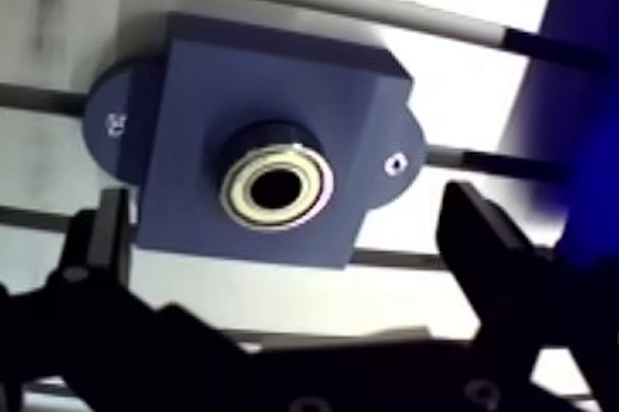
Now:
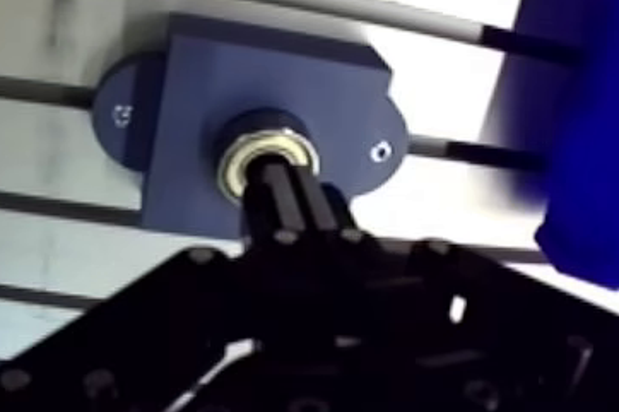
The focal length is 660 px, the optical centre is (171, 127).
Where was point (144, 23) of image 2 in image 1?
[141, 23]
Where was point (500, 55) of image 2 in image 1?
[523, 60]
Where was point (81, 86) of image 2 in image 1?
[71, 91]
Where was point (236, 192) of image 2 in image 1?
[241, 211]
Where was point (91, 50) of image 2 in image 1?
[82, 52]
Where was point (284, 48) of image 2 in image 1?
[295, 54]
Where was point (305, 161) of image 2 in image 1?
[317, 179]
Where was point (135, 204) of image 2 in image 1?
[132, 218]
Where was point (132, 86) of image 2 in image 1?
[127, 93]
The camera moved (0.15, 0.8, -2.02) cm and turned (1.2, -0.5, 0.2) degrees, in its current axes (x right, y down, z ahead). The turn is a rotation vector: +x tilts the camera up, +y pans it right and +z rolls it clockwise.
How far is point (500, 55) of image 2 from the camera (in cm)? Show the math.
Match in image 1: (523, 60)
Lens distortion: too large to triangulate
Depth: about 23.2 cm
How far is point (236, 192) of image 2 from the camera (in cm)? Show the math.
Match in image 1: (241, 211)
Lens distortion: small
With the camera's turn undone = (241, 211) rotated by (-1.2, 0.5, -0.2) degrees = (247, 225)
Parallax in y = 225 - 192 = 33 px
Pixels from centre = 225 - 127 = 98 px
Depth = (focal length * move down - pixels from centre * move ahead) / parallax = (660 * 0.8 - 98 * (-2.02)) / 33 = (528 - (-197.96)) / 33 = 725.96 / 33 = 22.0 cm
